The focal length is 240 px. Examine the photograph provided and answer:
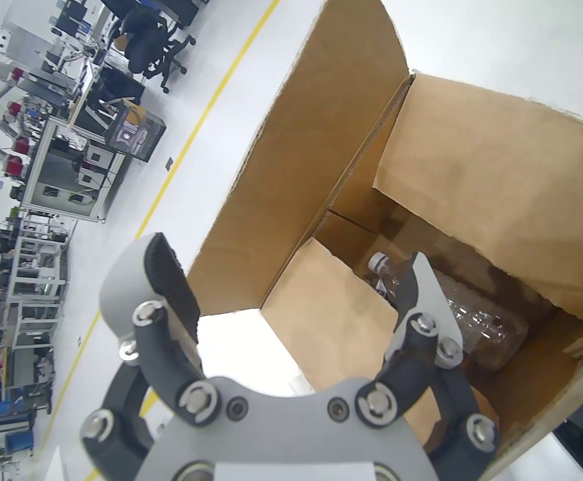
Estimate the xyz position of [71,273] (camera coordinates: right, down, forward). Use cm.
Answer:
(-353.5, 52.6, 362.0)

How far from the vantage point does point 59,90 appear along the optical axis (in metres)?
2.307

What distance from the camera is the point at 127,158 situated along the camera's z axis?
2.926m

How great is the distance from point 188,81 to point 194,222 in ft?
5.271

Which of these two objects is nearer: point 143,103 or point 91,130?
point 91,130

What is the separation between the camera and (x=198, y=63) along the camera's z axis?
2.320m

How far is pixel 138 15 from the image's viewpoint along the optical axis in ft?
6.856

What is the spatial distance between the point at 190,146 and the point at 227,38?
1062mm

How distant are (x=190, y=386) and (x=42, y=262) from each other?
215.03 inches

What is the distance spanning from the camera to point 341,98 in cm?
19.4

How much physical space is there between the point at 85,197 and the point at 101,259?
0.794m

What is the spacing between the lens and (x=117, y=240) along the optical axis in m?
2.659

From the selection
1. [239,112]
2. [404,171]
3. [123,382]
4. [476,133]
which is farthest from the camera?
[239,112]

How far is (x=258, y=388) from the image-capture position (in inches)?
18.64

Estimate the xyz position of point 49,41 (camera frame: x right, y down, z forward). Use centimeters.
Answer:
(-444.8, -366.4, 380.2)

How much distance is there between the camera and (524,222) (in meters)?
0.186

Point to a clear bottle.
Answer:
(482,325)

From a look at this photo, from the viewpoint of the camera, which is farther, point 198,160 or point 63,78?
point 63,78
